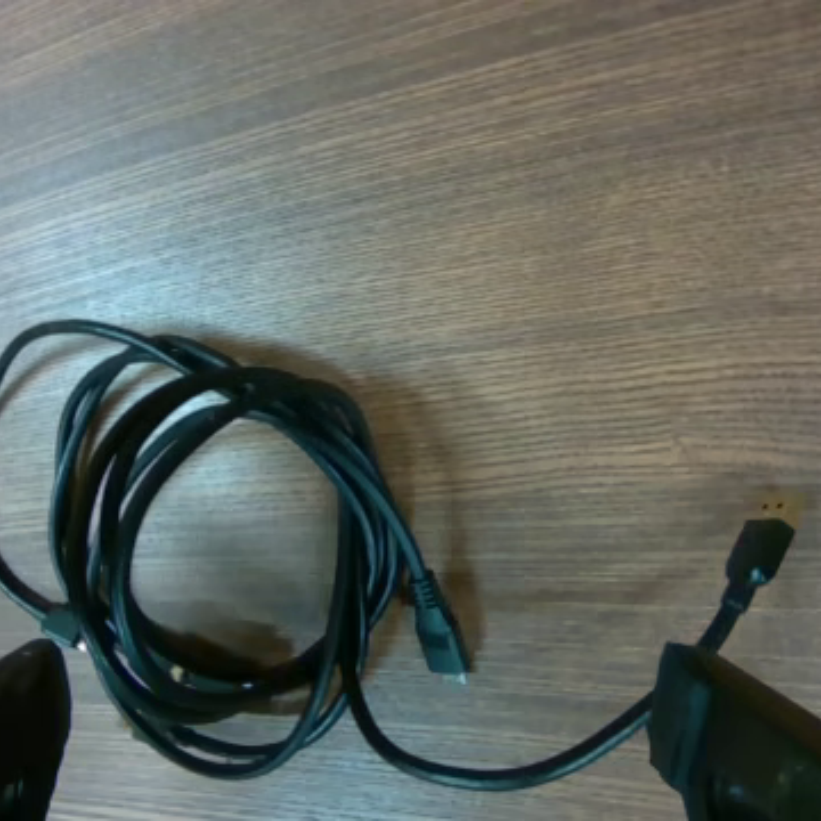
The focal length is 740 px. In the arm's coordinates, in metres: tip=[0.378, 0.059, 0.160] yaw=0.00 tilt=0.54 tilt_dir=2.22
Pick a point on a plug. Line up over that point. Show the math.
Plug: pixel (441, 641)
Going straight down, the gripper lands at: (540, 507)
Gap right in the picture ≈ -0.032 m
Gap up in the picture ≈ -0.047 m
Picture right, in the arm's axes = (cos(yaw), sin(yaw)) = (cos(0.00), sin(0.00)) = (1.000, 0.000)
Picture up, in the arm's axes = (-sin(yaw), cos(yaw)) = (0.000, 1.000)
Move = gap right · picture right + gap up · picture up = -0.032 · (1.000, 0.000) + (-0.047) · (0.000, 1.000) = (-0.032, -0.047) m
Goal = tip + move = (0.378, 0.059) + (-0.032, -0.047) = (0.346, 0.012) m
Length of the move = √((-0.032)² + (-0.047)²) = 0.057 m
Lined up before the move (within 0.02 m)? 0.057 ≥ 0.02, so no
